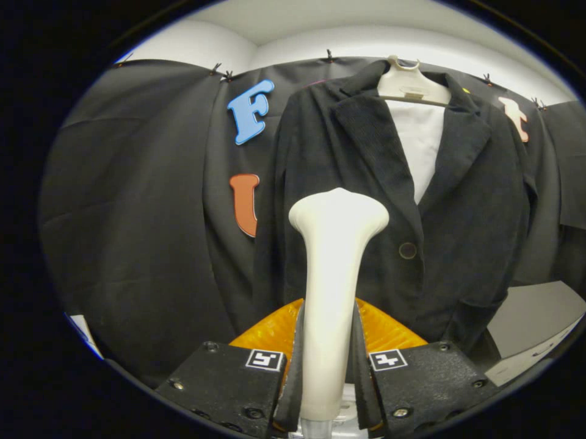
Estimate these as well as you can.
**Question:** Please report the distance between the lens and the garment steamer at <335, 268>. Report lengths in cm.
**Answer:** 11.9

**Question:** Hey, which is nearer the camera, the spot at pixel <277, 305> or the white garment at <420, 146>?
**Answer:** white garment at <420, 146>

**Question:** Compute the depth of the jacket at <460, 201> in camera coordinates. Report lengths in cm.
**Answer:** 16.6

